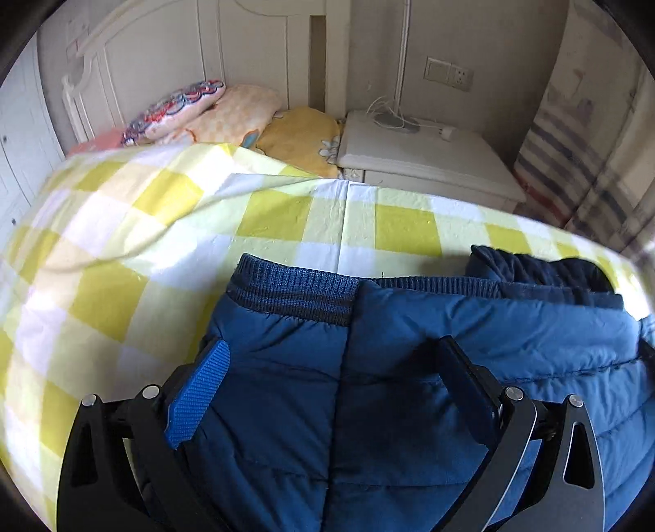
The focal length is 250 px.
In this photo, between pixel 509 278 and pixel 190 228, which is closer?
pixel 509 278

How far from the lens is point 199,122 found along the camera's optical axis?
0.517 metres

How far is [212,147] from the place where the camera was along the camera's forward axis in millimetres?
235

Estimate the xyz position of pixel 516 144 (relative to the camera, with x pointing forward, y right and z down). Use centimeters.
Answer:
(71.5, 75.4, -50.8)

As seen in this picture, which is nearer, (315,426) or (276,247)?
(315,426)

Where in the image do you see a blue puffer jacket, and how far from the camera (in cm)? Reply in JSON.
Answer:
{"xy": [409, 389], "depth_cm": 10.6}

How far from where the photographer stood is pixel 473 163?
22.98 inches

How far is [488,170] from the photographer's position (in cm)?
57.2

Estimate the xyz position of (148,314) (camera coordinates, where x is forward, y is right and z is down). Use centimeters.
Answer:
(14.8, -13.2, 3.1)

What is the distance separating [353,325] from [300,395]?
0.043m

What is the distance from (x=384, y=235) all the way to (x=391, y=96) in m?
0.773

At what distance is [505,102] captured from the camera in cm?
60.5

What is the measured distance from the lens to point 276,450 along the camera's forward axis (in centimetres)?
9.4

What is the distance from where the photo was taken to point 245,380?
115 millimetres

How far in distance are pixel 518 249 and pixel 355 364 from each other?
0.209m

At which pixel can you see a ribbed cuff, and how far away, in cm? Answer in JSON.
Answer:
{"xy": [295, 287], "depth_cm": 12.3}

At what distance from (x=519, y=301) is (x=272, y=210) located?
20.1cm

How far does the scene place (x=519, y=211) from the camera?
608 mm

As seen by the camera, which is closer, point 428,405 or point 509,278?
point 428,405

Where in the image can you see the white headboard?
[156,66]
